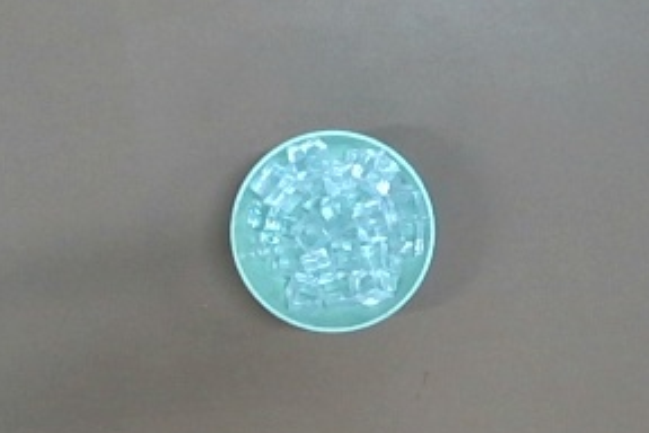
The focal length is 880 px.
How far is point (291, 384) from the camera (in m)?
0.642
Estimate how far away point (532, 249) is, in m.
0.623
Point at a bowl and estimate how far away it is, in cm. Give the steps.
Location: (334, 233)
Edges: (230, 232), (436, 232)
Apparent size = 436 − 230 = 206 px
Actual size ≈ 13.5 cm
Distance = focal length × actual size / apparent size = 880 × 13.5 / 206 = 57.7 cm
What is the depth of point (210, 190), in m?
0.622
